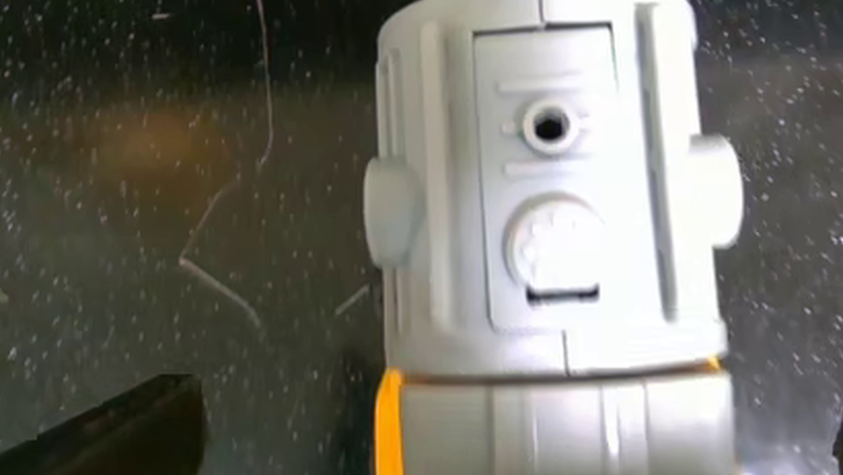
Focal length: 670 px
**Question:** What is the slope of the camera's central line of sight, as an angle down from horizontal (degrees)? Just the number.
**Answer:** 79

